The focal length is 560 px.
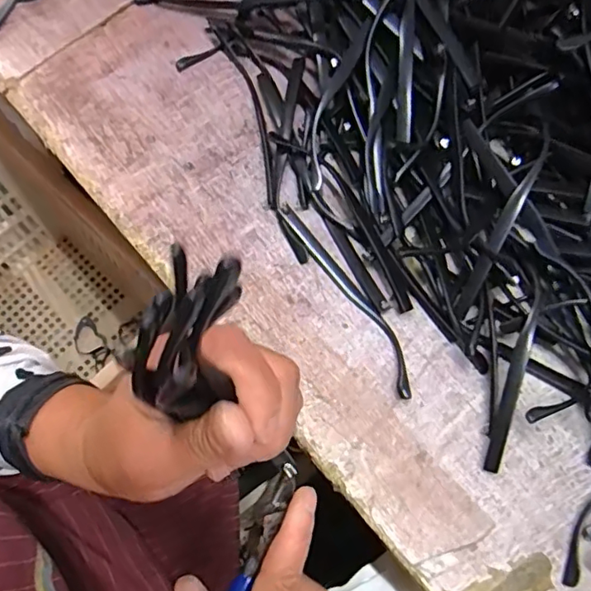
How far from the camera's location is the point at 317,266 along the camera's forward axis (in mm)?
349

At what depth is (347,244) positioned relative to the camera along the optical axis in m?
0.35

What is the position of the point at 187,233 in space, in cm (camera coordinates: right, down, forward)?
(-6.8, -3.8, 35.7)

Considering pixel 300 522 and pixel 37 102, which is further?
pixel 37 102

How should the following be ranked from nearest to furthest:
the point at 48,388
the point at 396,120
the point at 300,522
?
the point at 300,522 < the point at 48,388 < the point at 396,120

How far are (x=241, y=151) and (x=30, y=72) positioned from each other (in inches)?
6.37

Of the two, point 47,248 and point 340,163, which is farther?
point 47,248

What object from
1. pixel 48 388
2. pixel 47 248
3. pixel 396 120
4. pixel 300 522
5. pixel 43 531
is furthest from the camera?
pixel 47 248

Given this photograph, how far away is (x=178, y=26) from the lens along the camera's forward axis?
16.44 inches

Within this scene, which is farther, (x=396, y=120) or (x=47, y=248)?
(x=47, y=248)

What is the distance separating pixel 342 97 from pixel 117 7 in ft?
0.60

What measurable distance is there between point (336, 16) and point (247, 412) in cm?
30.0

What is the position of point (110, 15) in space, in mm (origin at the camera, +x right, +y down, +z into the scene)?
(-133, -197, 422)

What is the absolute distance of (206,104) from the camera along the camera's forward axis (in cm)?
39.1

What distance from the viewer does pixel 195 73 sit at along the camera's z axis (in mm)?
402

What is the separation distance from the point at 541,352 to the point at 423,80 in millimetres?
181

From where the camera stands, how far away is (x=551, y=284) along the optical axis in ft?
1.12

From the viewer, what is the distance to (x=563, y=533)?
0.971 feet

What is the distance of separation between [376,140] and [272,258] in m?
0.09

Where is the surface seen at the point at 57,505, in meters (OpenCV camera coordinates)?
(-0.182, 0.161, 0.407)

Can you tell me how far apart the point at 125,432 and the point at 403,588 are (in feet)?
0.86

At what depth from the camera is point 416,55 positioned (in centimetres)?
36.0

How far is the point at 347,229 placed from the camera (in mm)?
357
